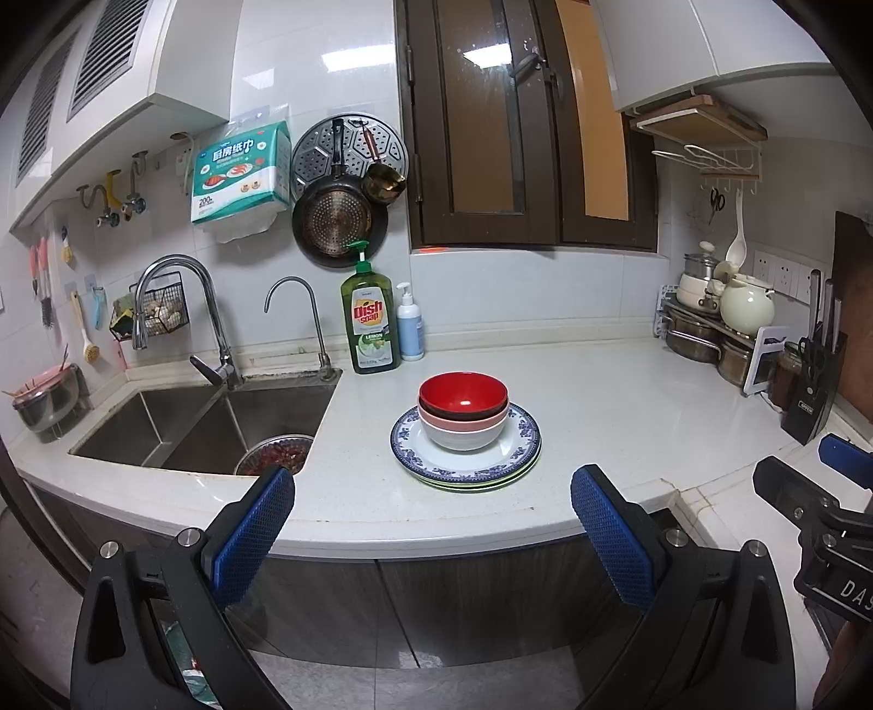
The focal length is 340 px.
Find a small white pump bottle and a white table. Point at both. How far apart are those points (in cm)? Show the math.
Small white pump bottle: at (410, 325), depth ~ 75.3 cm
White table: at (628, 404), depth ~ 54.7 cm
Gap across the image ~ 44.7 cm
Depth gap = 75.3 - 54.7 = 20.6 cm
Straight-line distance = sqrt(gap across the image**2 + depth gap**2) = sqrt(44.7**2 + 20.6**2) = 49.2 cm
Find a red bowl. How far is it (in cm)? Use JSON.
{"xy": [462, 395], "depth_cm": 50.2}
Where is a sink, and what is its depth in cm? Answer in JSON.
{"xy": [219, 421], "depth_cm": 70.3}
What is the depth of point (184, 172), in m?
0.583
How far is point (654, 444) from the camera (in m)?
0.438
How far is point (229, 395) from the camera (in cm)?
74.5
